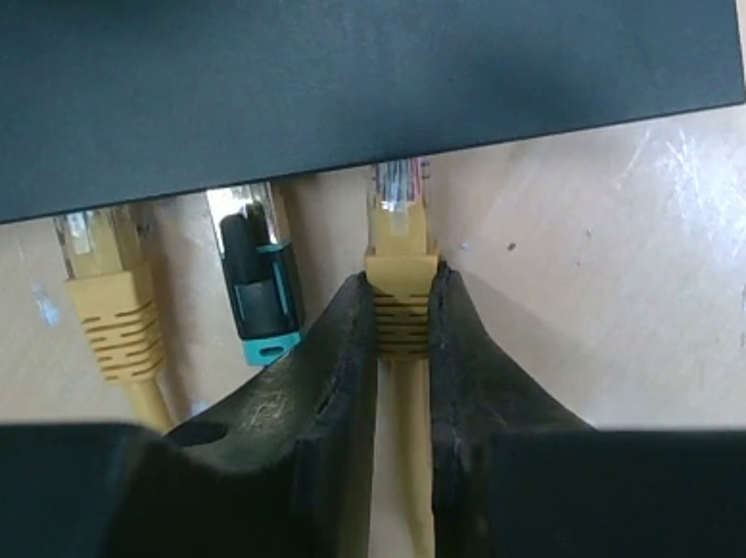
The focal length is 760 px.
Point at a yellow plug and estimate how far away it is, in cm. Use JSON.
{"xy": [112, 290], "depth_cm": 13.8}
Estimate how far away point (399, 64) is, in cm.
12.1
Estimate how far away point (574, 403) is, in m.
0.15
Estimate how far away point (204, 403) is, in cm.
15.7
